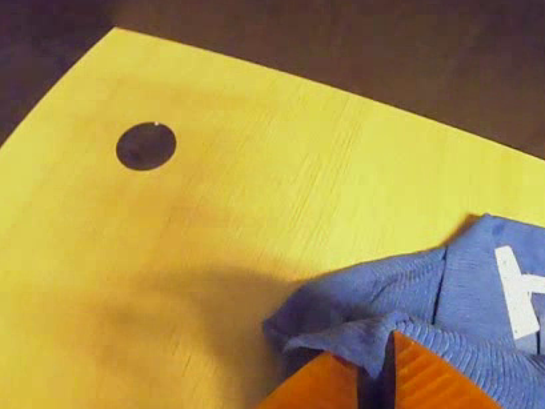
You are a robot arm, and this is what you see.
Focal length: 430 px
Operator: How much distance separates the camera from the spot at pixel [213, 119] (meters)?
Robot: 0.409 meters
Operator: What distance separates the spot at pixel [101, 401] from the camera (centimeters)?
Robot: 29.7 centimeters
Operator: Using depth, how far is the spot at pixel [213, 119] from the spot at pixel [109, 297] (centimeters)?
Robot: 21.2 centimeters
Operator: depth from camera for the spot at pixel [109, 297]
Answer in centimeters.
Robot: 34.6 centimeters
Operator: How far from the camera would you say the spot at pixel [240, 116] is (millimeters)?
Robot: 409 millimeters
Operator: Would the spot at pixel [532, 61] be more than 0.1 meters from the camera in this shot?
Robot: yes
